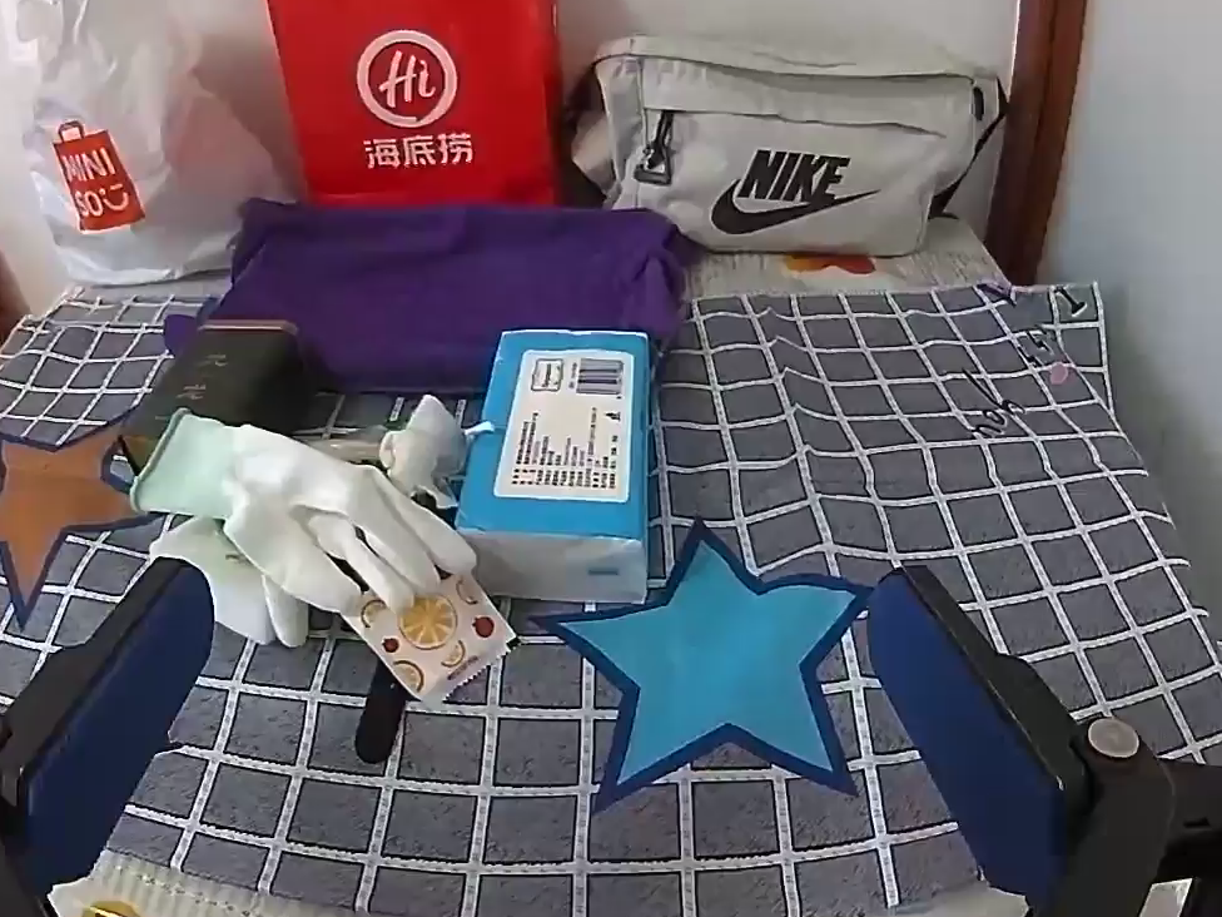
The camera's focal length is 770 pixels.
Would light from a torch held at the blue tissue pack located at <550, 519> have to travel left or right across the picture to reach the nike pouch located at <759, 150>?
Right.
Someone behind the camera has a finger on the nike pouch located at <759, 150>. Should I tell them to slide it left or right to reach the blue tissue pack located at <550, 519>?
Left.
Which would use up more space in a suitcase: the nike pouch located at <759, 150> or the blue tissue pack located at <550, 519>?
The nike pouch.
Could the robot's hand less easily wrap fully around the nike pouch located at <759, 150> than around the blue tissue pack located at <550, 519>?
Yes.
